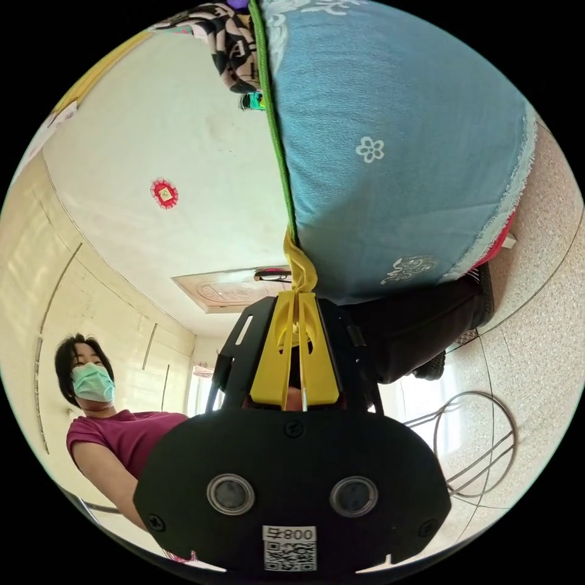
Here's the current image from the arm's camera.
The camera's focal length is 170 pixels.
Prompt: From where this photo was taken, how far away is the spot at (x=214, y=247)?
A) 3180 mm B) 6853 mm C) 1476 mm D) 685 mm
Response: C) 1476 mm

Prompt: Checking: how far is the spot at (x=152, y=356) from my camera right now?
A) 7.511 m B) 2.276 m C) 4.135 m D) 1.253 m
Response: B) 2.276 m

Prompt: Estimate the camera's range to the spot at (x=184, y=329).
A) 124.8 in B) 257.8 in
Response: A) 124.8 in

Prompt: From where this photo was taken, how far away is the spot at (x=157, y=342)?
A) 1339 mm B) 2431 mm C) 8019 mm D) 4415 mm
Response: B) 2431 mm

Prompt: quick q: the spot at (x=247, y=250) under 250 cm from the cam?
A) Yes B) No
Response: A) Yes

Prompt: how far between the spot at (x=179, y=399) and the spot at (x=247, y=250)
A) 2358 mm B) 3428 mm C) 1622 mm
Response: B) 3428 mm

